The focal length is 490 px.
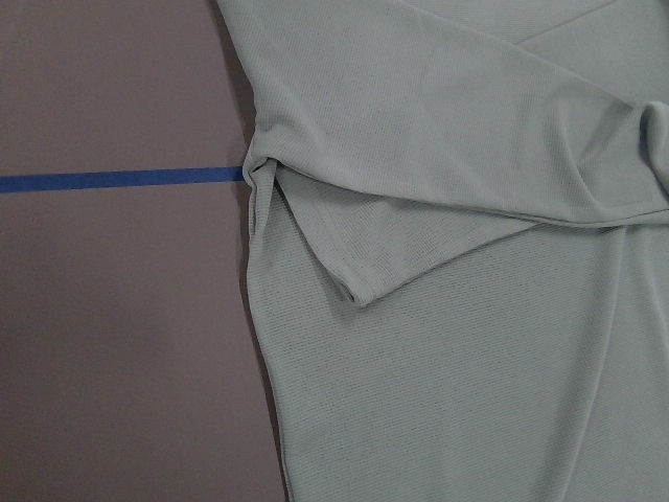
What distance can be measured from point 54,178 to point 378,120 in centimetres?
21.7

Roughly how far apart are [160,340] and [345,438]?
12.8 centimetres

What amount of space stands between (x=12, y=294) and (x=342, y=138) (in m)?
0.23

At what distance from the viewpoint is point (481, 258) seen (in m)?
0.36

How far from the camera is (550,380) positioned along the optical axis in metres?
0.36

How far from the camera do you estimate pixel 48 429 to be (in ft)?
0.85

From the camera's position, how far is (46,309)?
0.27m

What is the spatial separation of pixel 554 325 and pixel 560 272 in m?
0.04

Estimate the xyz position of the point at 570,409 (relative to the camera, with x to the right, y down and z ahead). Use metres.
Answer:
(0.173, 0.114, 0.357)

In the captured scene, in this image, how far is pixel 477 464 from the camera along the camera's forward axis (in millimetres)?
328

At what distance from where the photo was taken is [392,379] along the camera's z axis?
0.32 metres

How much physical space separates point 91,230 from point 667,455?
0.45m

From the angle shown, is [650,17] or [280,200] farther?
[650,17]

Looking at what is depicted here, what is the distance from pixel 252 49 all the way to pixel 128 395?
0.786 ft

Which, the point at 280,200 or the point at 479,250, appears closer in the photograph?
the point at 280,200

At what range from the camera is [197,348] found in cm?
29.0

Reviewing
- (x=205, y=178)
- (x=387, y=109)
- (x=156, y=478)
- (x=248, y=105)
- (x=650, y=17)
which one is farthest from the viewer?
(x=650, y=17)

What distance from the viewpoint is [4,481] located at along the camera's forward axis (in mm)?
249

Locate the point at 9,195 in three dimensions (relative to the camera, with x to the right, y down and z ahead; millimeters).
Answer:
(-186, -34, 277)

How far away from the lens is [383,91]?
365mm

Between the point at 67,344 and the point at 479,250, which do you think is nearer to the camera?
the point at 67,344

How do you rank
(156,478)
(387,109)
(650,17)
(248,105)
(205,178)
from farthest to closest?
1. (650,17)
2. (387,109)
3. (248,105)
4. (205,178)
5. (156,478)

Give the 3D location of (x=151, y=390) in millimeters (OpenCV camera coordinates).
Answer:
(-105, 78, 278)
